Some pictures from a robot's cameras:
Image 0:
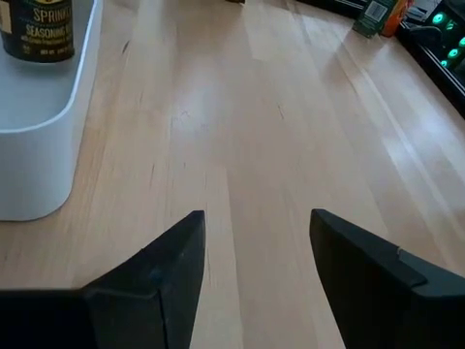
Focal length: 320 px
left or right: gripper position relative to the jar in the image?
Right

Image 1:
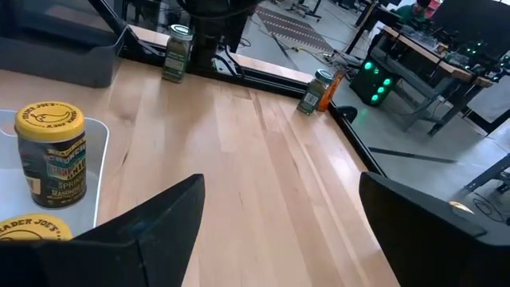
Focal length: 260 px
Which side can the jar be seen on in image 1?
Left

